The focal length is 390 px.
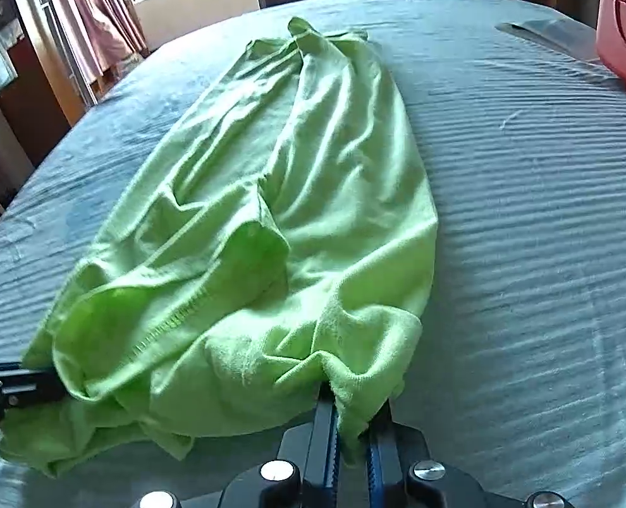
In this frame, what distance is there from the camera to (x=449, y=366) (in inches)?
6.04

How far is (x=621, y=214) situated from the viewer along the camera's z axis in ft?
0.623

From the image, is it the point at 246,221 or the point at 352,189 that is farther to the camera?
the point at 352,189

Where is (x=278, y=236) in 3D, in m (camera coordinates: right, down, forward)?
(-0.017, -0.009, 0.194)

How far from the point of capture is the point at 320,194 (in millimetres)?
234

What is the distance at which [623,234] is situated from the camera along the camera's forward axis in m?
0.180

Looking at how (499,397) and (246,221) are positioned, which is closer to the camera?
(499,397)

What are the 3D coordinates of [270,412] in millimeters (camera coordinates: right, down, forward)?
(-16, 57, 133)

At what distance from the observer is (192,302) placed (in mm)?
178

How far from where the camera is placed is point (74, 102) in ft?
7.352

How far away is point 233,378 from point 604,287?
18.4cm

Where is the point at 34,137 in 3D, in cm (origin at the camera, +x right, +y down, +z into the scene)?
(-199.5, -87.5, 216.3)

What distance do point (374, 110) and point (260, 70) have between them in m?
0.197

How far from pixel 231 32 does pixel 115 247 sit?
2.047ft

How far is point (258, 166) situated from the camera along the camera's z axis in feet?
0.917

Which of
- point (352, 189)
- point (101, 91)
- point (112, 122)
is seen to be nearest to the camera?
point (352, 189)

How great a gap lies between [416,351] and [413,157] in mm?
137

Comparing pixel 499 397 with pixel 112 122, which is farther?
pixel 112 122

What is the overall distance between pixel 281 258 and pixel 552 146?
0.719 ft

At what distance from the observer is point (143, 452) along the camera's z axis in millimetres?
151

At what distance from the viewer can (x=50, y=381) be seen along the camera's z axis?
150 millimetres

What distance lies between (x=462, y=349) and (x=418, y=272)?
0.134 feet

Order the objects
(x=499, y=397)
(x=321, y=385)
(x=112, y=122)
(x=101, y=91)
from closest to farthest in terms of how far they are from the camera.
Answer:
(x=321, y=385), (x=499, y=397), (x=112, y=122), (x=101, y=91)
